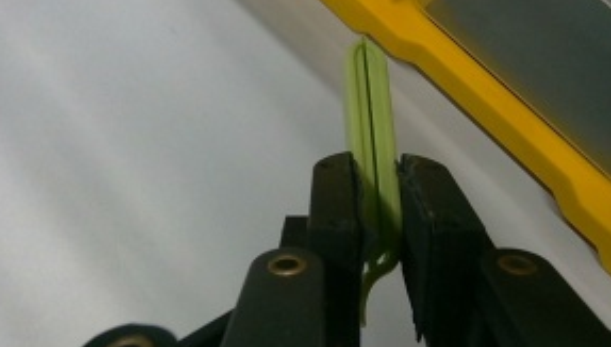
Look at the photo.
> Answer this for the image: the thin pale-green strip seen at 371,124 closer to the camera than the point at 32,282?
Yes.
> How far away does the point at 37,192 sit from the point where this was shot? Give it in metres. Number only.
0.193
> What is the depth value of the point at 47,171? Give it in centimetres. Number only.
19.6
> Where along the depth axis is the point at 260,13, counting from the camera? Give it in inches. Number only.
8.6
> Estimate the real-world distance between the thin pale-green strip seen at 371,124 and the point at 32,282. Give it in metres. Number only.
0.155
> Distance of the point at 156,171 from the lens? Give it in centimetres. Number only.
19.4
